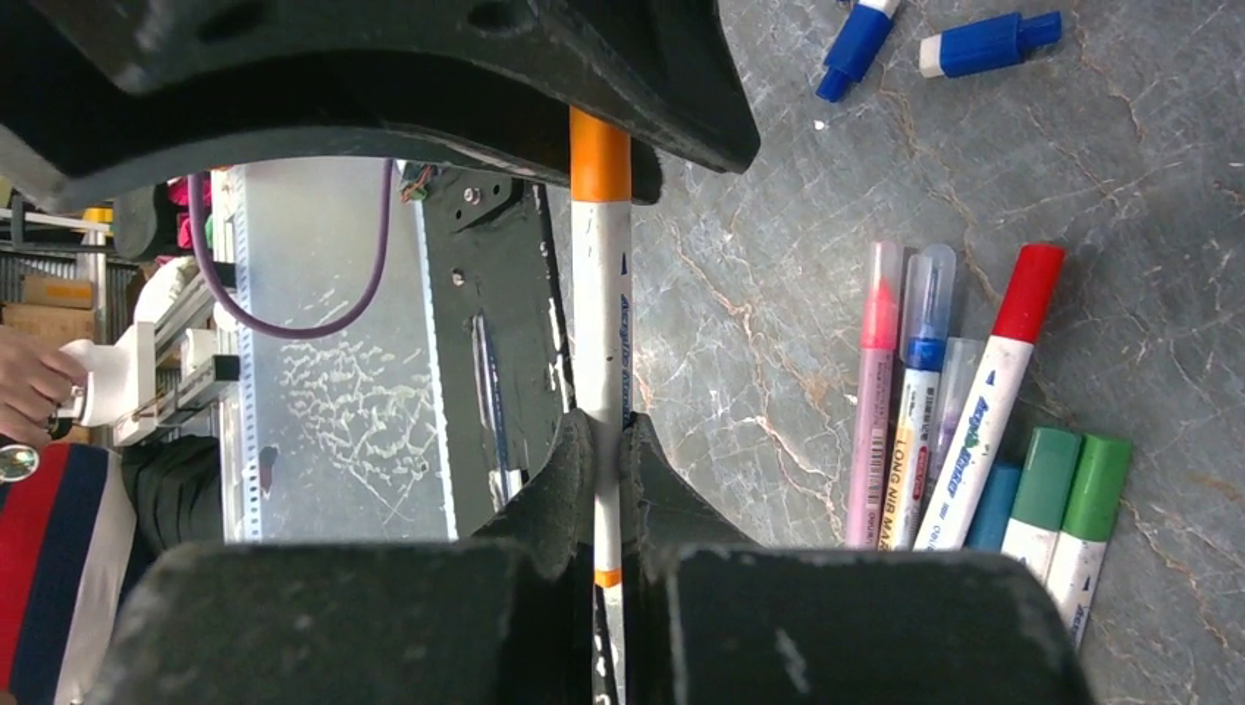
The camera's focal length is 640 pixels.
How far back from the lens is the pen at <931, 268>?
21.8 cm

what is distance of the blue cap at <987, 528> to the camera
20.0 cm

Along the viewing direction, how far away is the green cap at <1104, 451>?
18.2 cm

